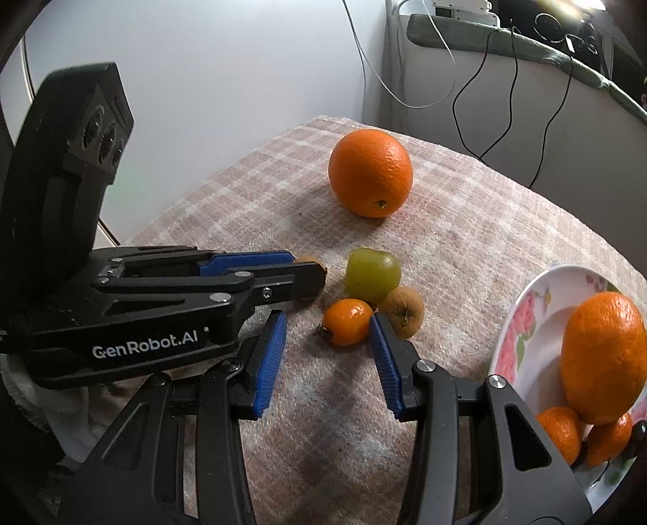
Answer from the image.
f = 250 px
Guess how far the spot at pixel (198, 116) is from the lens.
approximately 23.8 cm
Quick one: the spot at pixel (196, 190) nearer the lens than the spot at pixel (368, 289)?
no
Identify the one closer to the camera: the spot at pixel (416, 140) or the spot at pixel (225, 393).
the spot at pixel (225, 393)
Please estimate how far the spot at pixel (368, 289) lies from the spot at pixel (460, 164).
approximately 19.7 cm
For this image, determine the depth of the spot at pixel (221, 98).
approximately 24.7 cm
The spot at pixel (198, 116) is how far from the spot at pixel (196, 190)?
approximately 9.4 cm
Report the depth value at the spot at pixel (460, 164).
approximately 23.0 cm
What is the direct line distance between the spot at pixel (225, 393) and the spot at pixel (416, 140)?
approximately 31.0 cm
